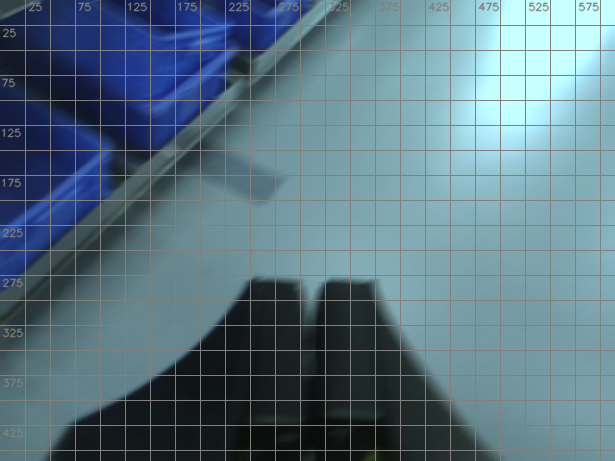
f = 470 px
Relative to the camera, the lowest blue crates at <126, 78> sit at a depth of 0.9 meters.
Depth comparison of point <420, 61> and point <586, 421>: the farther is point <420, 61>.
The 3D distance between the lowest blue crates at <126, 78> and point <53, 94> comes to 0.2 meters.
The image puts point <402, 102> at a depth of 1.9 meters.
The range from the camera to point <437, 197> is 1.6 meters.
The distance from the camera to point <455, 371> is 1.2 meters.
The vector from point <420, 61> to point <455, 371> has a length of 1.5 meters.
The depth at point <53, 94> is 1.0 meters.
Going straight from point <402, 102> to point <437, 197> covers 0.5 meters.
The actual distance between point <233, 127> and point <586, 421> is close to 1.4 meters.
